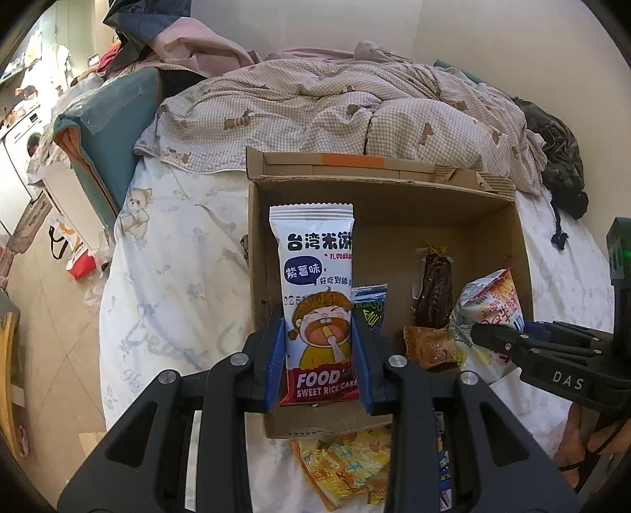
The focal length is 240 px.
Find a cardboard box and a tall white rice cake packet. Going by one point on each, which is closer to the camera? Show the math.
Cardboard box: at (406, 203), depth ≈ 21.9 cm
Tall white rice cake packet: at (312, 234), depth ≈ 11.6 cm
Comparison: 11.6 < 21.9
Closer to the camera: tall white rice cake packet
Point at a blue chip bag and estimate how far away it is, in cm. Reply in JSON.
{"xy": [369, 298], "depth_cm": 23.5}
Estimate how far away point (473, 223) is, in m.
0.280
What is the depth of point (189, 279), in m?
0.284
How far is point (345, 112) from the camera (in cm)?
43.8
